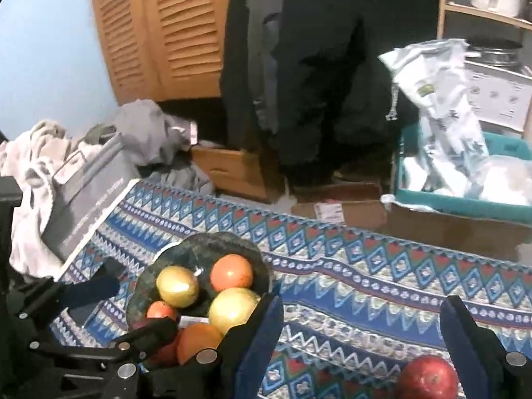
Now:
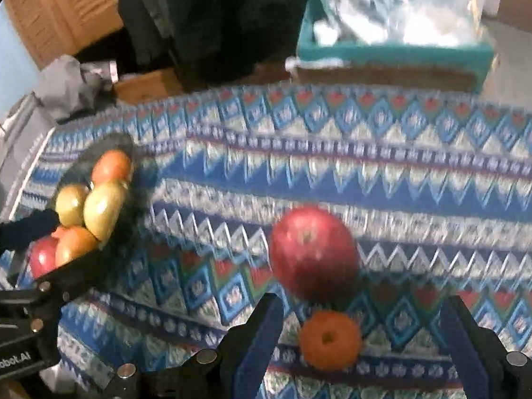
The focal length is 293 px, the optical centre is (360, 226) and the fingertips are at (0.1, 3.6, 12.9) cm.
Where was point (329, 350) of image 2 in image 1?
out of view
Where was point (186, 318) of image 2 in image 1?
out of view
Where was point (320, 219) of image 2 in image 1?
[443, 368]
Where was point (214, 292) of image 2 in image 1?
out of view
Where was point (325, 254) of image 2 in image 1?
[445, 391]
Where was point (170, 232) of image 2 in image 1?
[306, 352]
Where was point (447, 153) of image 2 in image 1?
[515, 313]
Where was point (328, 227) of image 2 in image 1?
[448, 374]
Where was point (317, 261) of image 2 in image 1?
[440, 395]
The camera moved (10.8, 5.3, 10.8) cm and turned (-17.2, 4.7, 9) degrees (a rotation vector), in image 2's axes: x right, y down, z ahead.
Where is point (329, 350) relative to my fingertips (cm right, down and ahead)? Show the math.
Match in image 1: out of view, so can't triangulate
Depth ≈ 18.1 cm
Right of the camera ≈ -2.1 cm
Down from the camera ≈ 8.2 cm
From the fingertips = (right, down, depth) - fingertips = (-2.1, 8.2, 18.1) - (0.1, 3.6, 12.9) = (-2.2, 4.6, 5.2) cm
If I closed now, would that point be between the fingertips? no
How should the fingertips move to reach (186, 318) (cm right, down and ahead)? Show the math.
Match in image 1: out of view, so can't triangulate
Depth ≈ 21.4 cm
Right of the camera ≈ -15.2 cm
Down from the camera ≈ 8.0 cm
From the fingertips = (right, down, depth) - fingertips = (-15.2, 8.0, 21.4) - (0.1, 3.6, 12.9) = (-15.3, 4.4, 8.5) cm
If I closed now, would that point be between the fingertips? no
